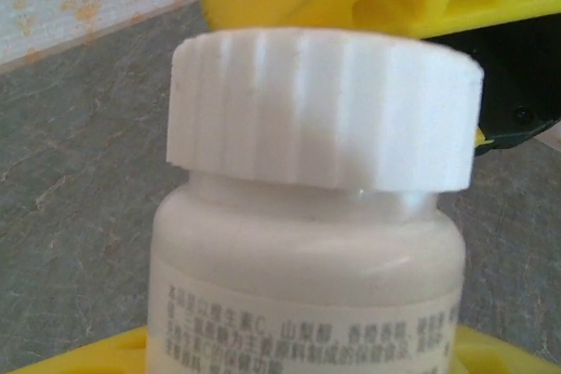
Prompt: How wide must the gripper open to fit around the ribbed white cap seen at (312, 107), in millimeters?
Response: I'd estimate 17 mm.

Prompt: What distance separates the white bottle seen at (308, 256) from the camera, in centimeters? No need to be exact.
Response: About 5 cm from the camera.

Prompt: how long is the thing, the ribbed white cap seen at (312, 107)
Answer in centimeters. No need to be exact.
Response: I'd put the ribbed white cap seen at (312, 107) at 4 cm.

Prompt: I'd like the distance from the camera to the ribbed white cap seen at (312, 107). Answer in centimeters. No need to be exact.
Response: The ribbed white cap seen at (312, 107) sits about 5 cm away.

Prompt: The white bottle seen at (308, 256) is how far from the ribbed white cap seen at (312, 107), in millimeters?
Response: Looks like 17 mm.

